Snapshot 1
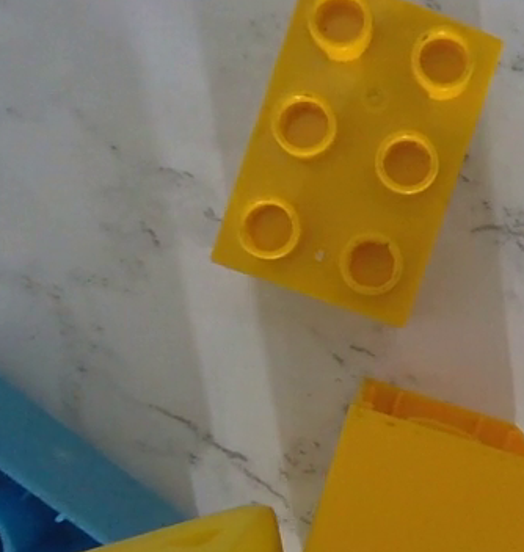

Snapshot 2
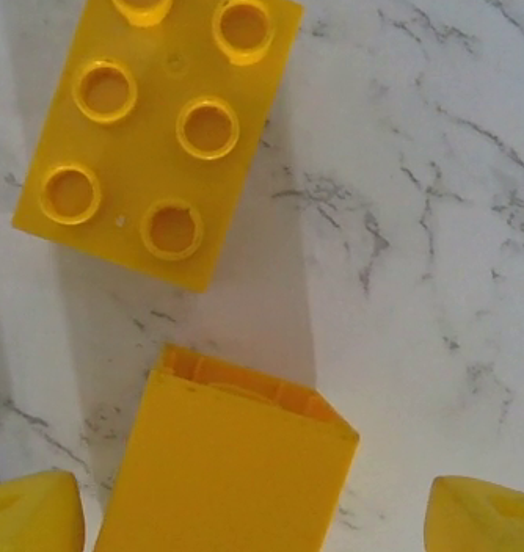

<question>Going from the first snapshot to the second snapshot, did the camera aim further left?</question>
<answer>No.</answer>
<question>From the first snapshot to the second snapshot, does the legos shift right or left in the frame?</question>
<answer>Left.</answer>
